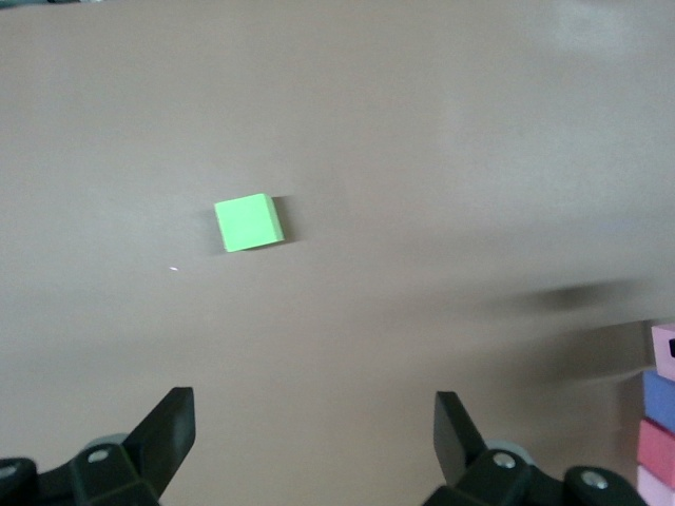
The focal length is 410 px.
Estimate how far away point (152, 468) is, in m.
0.118
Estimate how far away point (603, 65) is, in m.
0.521
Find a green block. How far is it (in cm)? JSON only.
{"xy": [250, 221], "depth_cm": 47.5}
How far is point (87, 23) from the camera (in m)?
0.516
